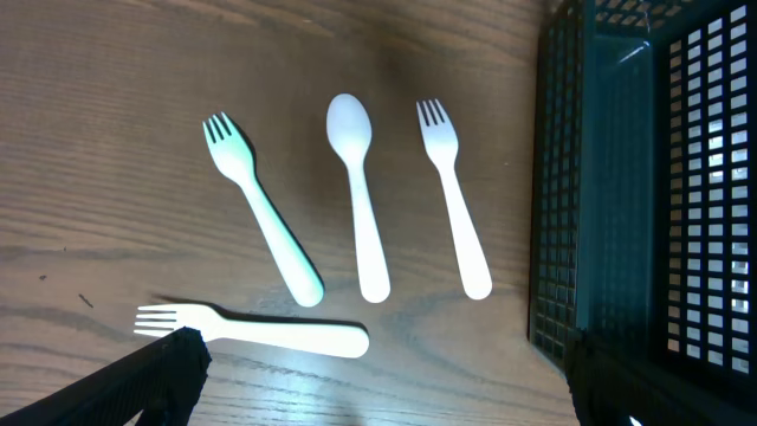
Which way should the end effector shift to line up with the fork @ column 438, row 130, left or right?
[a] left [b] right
b

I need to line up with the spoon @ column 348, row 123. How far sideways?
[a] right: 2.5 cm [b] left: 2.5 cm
b

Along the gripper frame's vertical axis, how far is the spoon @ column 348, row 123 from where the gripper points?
up: 0.6 cm

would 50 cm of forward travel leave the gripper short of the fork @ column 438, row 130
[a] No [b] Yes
a

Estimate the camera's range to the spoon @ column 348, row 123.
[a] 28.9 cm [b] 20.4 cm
a

